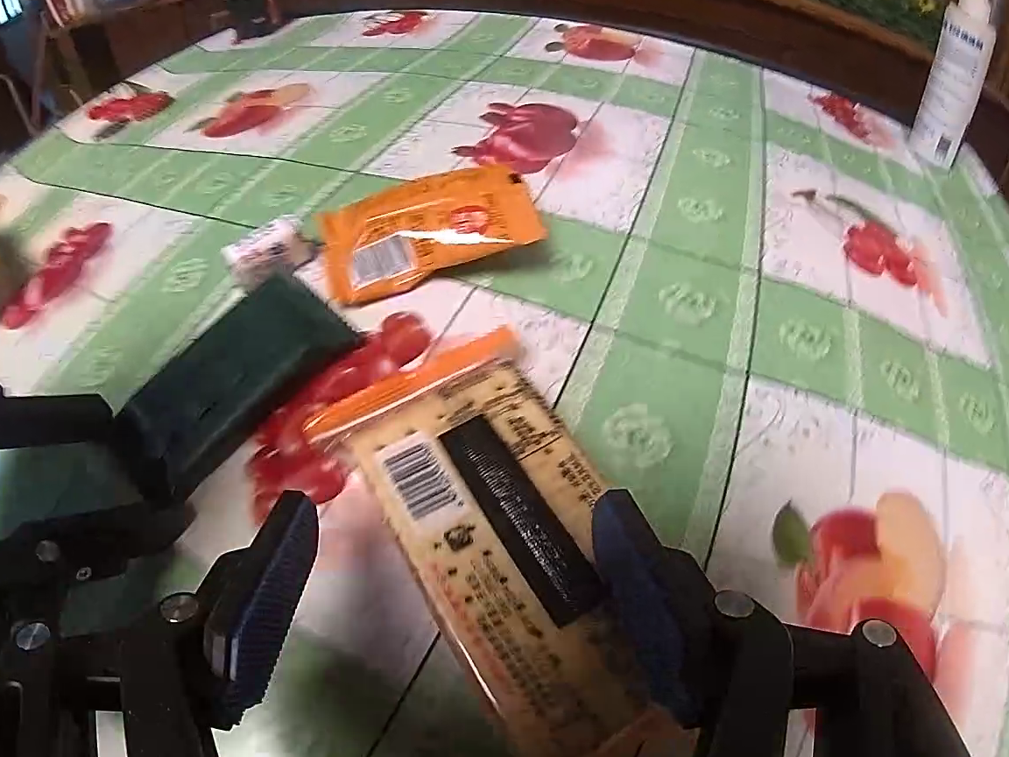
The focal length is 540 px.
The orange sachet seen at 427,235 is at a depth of 20.0 centimeters.
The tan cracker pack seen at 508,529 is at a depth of 12.4 centimeters.
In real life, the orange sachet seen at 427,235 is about 8.9 centimeters long.
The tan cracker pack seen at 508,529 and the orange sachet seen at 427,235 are 11.8 centimeters apart.
